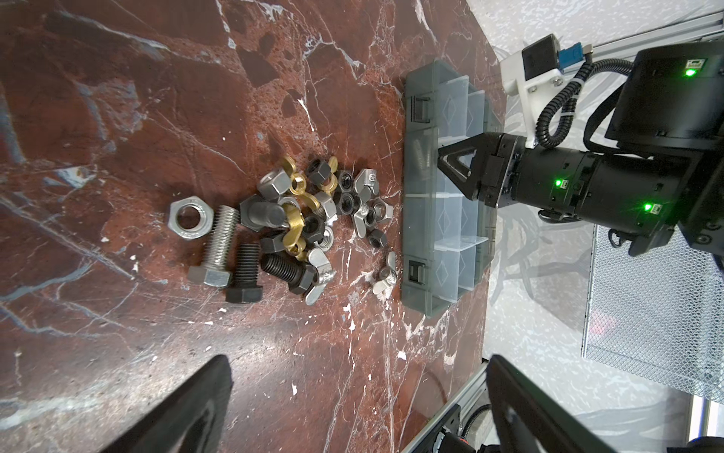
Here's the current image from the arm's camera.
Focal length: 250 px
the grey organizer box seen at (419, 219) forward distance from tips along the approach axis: 9.2 in
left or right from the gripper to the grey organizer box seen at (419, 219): Right
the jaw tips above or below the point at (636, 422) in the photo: Above
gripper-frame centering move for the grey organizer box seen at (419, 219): 3.0 in right, 2.1 in down
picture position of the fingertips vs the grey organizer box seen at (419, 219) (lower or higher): Lower
